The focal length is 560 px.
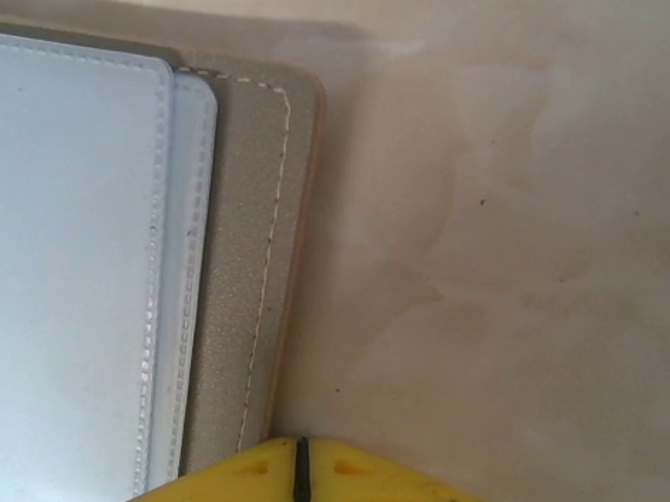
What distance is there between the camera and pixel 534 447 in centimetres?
8.4

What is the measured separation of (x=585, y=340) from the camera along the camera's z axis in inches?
3.12

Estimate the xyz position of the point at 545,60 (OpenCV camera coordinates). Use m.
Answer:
(0.027, -0.024, 0.073)

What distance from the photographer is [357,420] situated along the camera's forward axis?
0.09m

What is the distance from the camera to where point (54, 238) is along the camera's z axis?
0.09 m

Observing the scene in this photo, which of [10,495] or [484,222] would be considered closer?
[484,222]

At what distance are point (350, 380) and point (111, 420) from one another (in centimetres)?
4.1

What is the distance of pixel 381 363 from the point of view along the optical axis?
3.37 inches

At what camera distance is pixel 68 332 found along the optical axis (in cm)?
8.9

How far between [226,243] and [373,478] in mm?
40

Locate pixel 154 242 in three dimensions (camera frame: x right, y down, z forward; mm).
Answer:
(-28, -1, 84)

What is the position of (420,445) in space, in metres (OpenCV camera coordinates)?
(0.013, 0.030, 0.087)

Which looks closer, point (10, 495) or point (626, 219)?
point (626, 219)

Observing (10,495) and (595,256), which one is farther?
(10,495)

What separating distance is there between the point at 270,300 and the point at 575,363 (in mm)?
45

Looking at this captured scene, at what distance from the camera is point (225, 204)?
0.274 ft

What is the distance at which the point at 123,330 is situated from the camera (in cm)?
8.7

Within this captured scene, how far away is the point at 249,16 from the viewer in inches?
3.07

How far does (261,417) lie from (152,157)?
45mm
